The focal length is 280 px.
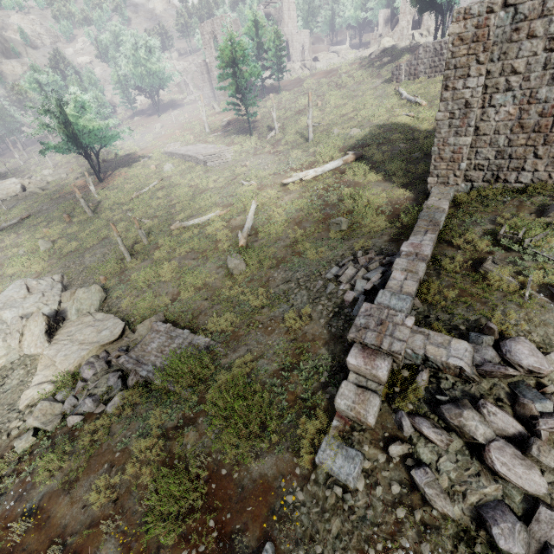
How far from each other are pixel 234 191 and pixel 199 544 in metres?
19.0

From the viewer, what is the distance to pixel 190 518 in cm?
569

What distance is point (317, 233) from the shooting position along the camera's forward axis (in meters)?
13.5

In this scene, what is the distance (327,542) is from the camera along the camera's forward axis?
5066 mm

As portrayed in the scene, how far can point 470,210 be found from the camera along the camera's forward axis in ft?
36.1

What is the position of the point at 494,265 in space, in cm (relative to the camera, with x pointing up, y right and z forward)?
(35, 658, 837)

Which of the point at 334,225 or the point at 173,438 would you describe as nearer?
the point at 173,438

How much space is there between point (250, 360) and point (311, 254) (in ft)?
19.4

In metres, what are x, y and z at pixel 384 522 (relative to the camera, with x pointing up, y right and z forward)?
(-4.42, 1.94, 4.98)

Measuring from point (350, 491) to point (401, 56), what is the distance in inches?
1772

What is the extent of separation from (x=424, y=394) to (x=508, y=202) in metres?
9.21

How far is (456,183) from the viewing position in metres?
12.3

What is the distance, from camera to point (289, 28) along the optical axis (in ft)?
190

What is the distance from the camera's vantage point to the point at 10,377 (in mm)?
11641

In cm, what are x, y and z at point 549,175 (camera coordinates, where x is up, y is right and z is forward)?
(392, 1050, 1068)

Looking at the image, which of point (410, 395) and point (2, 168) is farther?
point (2, 168)

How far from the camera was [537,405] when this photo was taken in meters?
5.04

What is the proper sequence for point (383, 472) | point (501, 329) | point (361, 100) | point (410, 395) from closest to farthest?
point (383, 472)
point (410, 395)
point (501, 329)
point (361, 100)

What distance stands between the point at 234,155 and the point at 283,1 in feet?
163

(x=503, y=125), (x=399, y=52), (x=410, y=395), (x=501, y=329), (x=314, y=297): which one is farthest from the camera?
(x=399, y=52)

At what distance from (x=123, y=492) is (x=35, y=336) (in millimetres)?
8932

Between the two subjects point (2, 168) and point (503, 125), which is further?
point (2, 168)

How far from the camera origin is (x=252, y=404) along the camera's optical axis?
7285 millimetres
